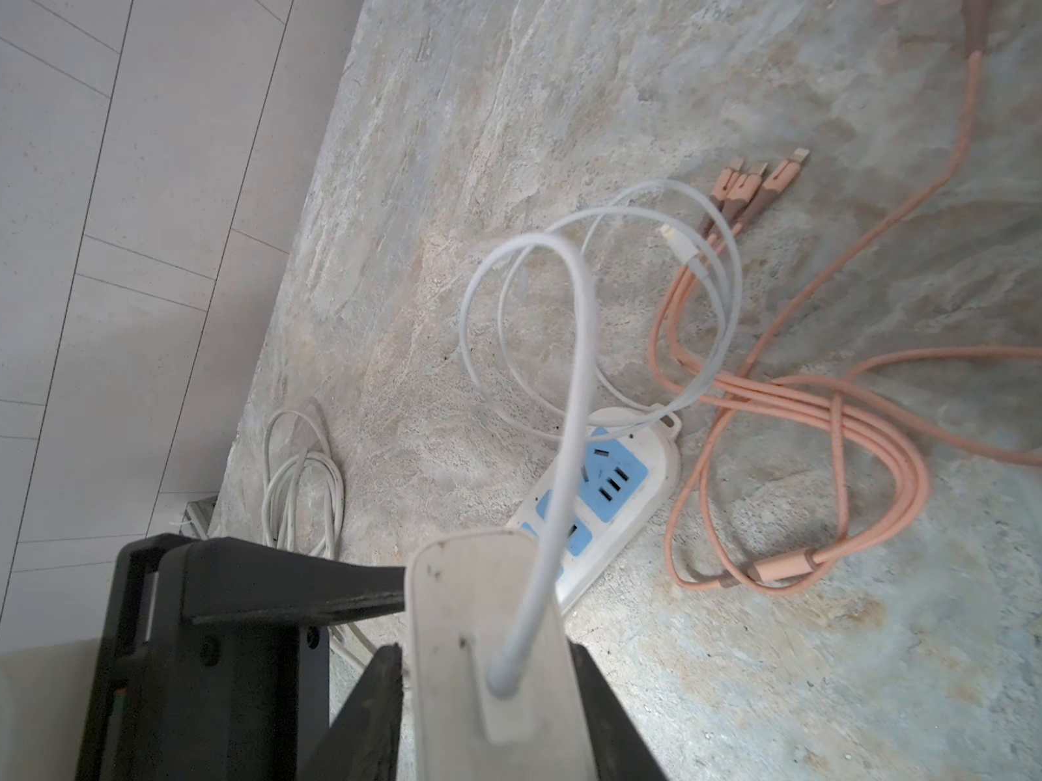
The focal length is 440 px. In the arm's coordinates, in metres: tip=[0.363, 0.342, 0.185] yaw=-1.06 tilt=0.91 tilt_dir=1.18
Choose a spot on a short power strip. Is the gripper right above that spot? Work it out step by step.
Short power strip: at (630, 473)
Going straight down, the gripper lands at: (675, 581)
Error right in the picture: about -0.012 m
Error up in the picture: about 0.049 m
Picture right, in the arm's axes = (cos(yaw), sin(yaw)) = (cos(-1.06), sin(-1.06)) = (0.489, -0.872)
Picture up, in the arm's axes = (-sin(yaw), cos(yaw)) = (0.872, 0.489)
Move = error right * picture right + error up * picture up = -0.012 * (0.489, -0.872) + 0.049 * (0.872, 0.489) = (0.037, 0.034) m
Target = tip + move = (0.363, 0.342) + (0.037, 0.034) = (0.400, 0.376) m
Distance to move = sqrt(0.037^2 + 0.034^2) = 0.050 m
Lined up (within 0.02 m)? 0.050 >= 0.02, so no
